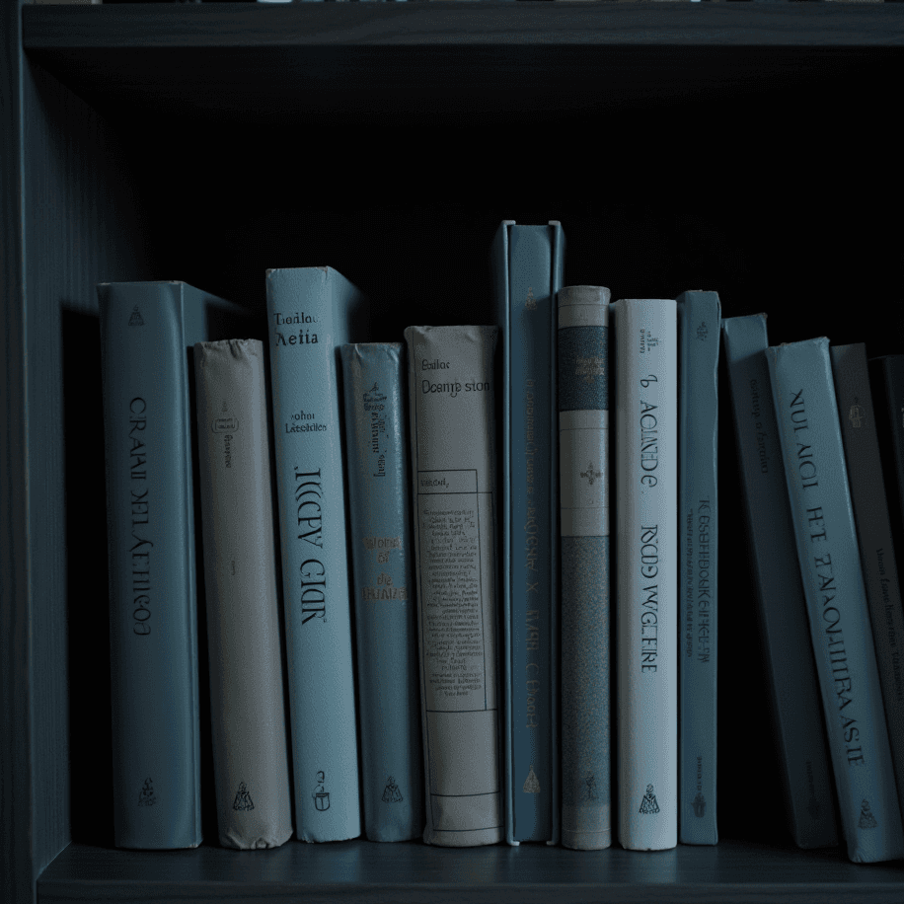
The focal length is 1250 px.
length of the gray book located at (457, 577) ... 216 millimetres
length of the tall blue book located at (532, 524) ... 254 millimetres
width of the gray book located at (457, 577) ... 30 millimetres
